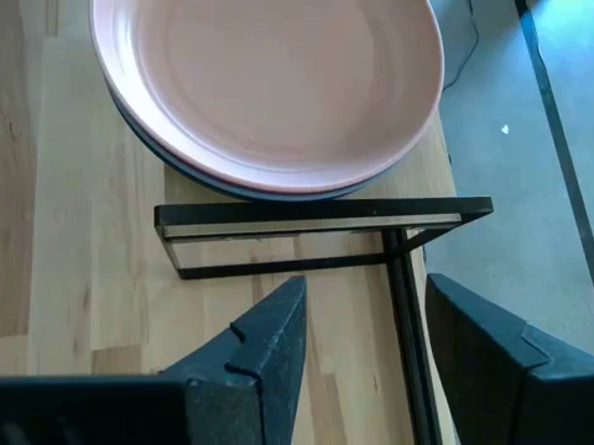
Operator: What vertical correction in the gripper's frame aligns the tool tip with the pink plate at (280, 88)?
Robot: Move 0.047 meters up.
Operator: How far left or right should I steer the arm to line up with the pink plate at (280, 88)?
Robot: 0.042 meters left, roughly.
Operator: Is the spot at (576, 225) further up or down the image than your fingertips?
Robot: The spot at (576, 225) is further up in the image.
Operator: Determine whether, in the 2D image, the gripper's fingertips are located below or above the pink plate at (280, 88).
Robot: In the 2D image, the gripper's fingertips are below the pink plate at (280, 88).
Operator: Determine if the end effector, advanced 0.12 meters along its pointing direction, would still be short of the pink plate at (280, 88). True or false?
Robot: true
